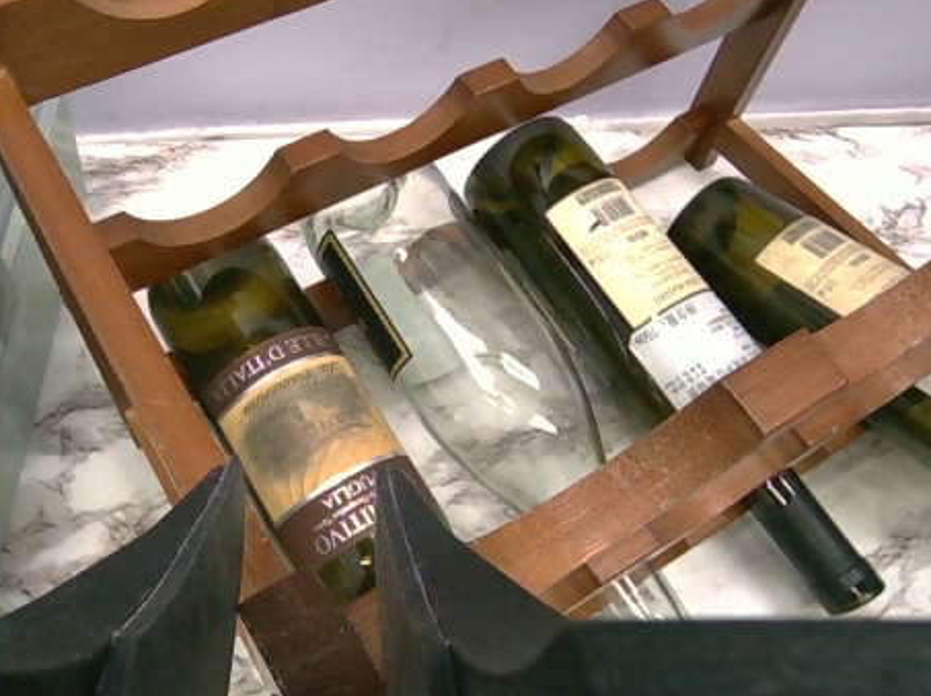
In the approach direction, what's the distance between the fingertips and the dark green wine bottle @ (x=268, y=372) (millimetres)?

158 millimetres

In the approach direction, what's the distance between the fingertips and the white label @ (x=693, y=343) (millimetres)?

183 millimetres

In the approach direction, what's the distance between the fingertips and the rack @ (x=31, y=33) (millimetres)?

145 millimetres

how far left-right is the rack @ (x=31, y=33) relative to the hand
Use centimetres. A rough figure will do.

left: 8 centimetres

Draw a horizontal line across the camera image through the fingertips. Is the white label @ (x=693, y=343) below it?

no

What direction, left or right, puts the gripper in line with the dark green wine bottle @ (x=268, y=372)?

left

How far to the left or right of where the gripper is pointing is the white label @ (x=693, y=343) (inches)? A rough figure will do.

right: 7 inches

